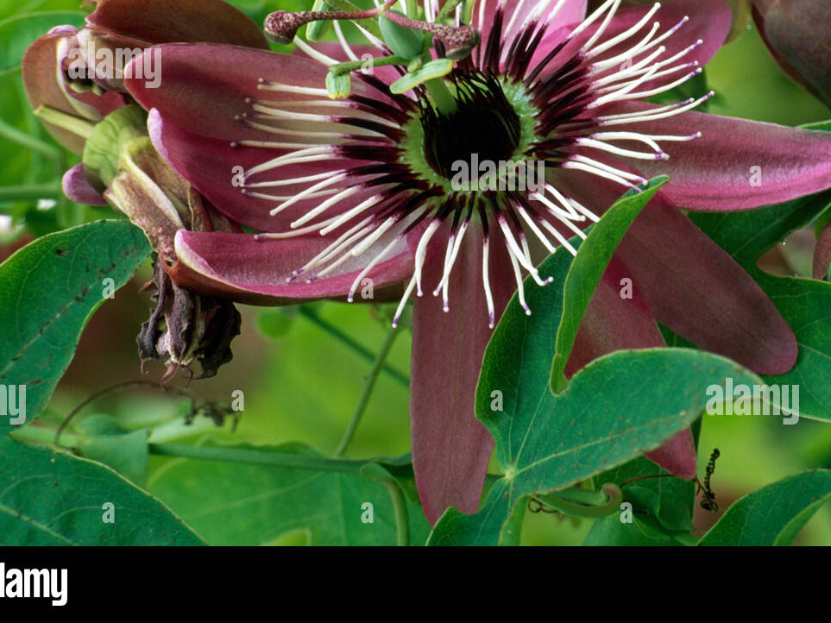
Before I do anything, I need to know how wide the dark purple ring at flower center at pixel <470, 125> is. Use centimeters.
1.5 cm

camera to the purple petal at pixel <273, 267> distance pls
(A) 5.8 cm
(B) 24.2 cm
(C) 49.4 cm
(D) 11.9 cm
B

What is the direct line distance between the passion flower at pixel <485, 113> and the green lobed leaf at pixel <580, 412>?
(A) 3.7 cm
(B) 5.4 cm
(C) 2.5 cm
B

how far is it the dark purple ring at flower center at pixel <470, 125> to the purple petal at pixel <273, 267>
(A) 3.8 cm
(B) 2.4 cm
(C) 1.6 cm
A

